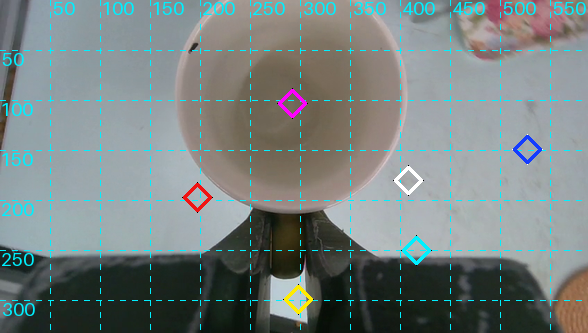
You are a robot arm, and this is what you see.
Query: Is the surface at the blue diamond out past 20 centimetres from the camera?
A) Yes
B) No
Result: A
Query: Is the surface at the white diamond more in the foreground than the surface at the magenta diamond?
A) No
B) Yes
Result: A
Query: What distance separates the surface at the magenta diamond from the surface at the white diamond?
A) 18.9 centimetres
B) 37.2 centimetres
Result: A
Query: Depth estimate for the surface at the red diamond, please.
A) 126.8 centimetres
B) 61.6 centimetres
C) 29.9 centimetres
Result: C
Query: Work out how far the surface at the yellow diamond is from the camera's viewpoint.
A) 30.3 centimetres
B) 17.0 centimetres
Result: A
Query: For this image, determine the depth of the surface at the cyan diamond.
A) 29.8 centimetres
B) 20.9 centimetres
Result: A
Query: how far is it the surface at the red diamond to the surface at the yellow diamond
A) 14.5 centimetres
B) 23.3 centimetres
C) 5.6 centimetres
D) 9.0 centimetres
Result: A
